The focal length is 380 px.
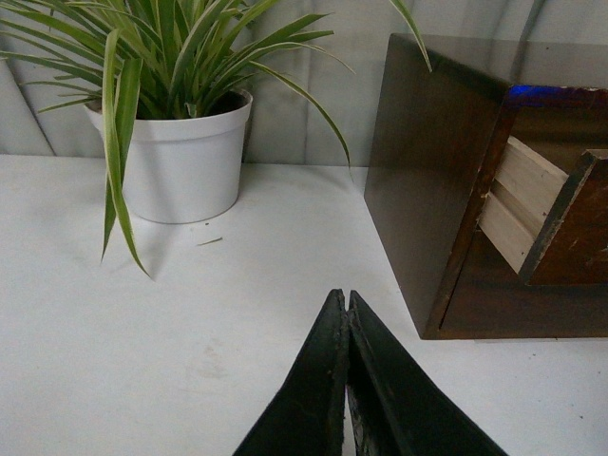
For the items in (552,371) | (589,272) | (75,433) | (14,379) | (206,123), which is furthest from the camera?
(206,123)

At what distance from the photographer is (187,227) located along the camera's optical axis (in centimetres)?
44.8

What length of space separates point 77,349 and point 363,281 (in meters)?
0.259

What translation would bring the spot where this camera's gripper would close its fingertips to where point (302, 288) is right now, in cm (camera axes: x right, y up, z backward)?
(-1.2, -3.5, -27.1)

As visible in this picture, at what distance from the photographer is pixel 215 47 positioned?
1.296 feet

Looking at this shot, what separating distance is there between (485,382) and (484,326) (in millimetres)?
46

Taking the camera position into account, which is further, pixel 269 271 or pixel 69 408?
pixel 269 271

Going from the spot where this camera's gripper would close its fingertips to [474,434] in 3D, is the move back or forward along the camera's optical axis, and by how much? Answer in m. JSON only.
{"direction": "back", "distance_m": 0.044}

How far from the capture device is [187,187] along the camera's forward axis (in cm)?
42.1

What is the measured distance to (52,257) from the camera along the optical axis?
388 millimetres

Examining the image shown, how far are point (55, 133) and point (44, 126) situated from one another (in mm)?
16

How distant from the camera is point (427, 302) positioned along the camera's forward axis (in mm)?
310

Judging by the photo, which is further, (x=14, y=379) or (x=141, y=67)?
(x=141, y=67)

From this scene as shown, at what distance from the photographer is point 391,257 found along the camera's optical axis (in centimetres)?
40.9

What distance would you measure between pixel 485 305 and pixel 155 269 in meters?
0.308

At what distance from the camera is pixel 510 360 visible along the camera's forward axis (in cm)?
31.5

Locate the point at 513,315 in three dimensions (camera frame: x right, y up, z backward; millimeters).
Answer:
(173, -68, -312)

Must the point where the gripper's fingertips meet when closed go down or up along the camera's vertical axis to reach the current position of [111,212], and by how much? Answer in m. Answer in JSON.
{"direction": "up", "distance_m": 0.036}

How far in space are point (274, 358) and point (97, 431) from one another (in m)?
0.128

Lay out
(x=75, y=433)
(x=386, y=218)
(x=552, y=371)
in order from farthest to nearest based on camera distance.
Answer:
(x=386, y=218) → (x=552, y=371) → (x=75, y=433)

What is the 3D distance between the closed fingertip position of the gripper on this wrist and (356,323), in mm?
18

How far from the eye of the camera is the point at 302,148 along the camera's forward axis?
0.589 metres

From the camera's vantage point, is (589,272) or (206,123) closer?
(589,272)

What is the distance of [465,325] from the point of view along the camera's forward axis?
31.4cm

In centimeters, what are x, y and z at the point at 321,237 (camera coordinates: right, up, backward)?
(2.0, -0.5, -44.7)

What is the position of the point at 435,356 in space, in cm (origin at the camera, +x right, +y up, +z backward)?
(10.8, -10.2, -31.1)

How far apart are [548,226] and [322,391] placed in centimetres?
18.1
